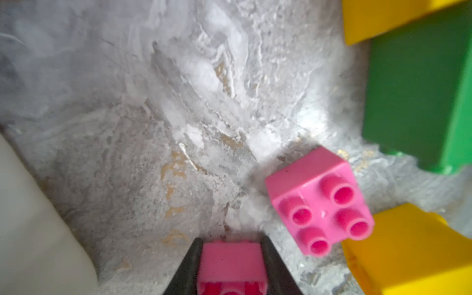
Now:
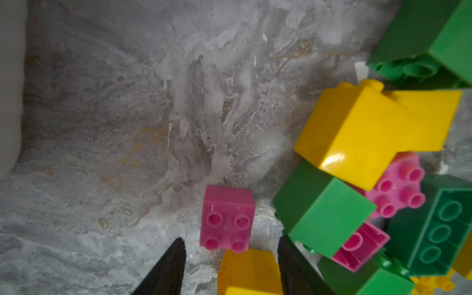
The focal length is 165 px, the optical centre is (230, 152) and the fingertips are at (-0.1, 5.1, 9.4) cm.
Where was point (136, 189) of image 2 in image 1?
[199, 233]
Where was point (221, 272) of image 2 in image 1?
[351, 264]
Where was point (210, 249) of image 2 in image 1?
[321, 253]
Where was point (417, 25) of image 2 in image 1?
out of view
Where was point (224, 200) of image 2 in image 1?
[299, 184]
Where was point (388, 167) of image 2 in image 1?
out of view
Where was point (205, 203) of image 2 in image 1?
[276, 202]
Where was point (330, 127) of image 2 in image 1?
out of view
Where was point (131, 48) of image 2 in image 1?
[94, 102]
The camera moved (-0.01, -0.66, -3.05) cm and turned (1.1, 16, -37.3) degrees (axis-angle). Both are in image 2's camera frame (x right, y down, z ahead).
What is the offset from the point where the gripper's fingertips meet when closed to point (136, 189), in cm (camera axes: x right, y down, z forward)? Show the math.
Same point in image 1: (199, 233)
Lens distortion: small
Corrected for the turn = (199, 233) rotated by (-1.1, -16, 37.3) degrees = (97, 192)
Disparity in x = 97 − 136 = -39 px
Pixels from centre = 97 − 230 = -133 px
Depth = (focal length × move right − pixels from centre × move ahead) ÷ disparity = (165 × (-0.01) − (-133) × (-3.05)) ÷ (-39) = (-1.65 − 405.65) ÷ (-39) = -407.3 ÷ (-39) = 10.4 cm
Right of the camera ≈ -5.9 cm
Down from the camera ≈ 2.2 cm
From the fingertips = (right, down, depth) − fingertips = (-5.9, 2.2, 10.4) − (-0.1, 5.1, 9.4) = (-5.8, -2.9, 1.0) cm
Would closing now pinch that exact spot? no
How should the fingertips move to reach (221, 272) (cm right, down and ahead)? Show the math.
Same point in image 1: (351, 264)
Lens distortion: small, but non-square pixels can throw off triangulation
Estimated depth ≈ 12.6 cm
Right of the camera ≈ -0.7 cm
Down from the camera ≈ 8.6 cm
From the fingertips = (right, down, depth) − fingertips = (-0.7, 8.6, 12.6) − (-0.1, 5.1, 9.4) = (-0.6, 3.5, 3.2) cm
Would closing now pinch that exact spot? no
